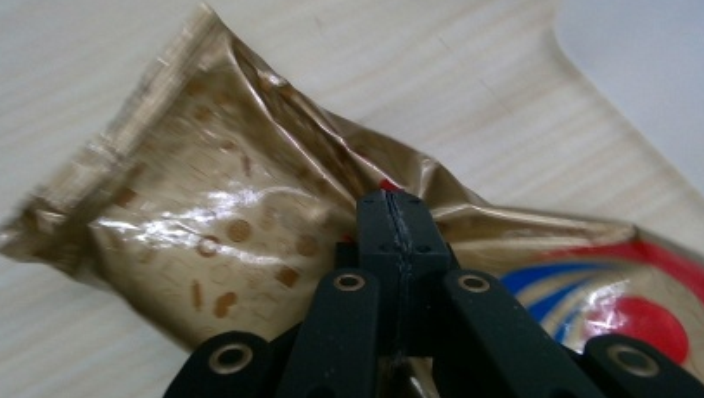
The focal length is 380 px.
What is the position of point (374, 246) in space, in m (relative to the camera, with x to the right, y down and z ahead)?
(0.005, 0.010, 0.078)

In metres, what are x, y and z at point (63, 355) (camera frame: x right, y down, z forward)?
(-0.091, 0.049, 0.118)

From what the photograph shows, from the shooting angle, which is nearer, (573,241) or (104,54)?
(573,241)

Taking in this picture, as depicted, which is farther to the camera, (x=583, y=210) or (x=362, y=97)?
(x=362, y=97)

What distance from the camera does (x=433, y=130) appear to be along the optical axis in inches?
5.30

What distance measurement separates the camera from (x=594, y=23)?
0.475 feet

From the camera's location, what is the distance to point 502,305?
0.213 feet

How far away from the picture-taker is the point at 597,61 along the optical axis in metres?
0.137

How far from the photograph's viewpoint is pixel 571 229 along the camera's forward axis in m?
0.098

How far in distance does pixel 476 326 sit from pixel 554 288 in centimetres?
4.7

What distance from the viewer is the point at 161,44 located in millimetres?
161

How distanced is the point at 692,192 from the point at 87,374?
200 millimetres

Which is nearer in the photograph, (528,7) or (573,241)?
(573,241)

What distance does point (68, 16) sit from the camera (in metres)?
0.173

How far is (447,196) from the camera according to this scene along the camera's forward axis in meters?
0.100

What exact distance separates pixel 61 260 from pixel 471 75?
0.146 m

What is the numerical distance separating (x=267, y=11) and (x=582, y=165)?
13.8cm

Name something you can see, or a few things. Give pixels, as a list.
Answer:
- snack bag [248,225]
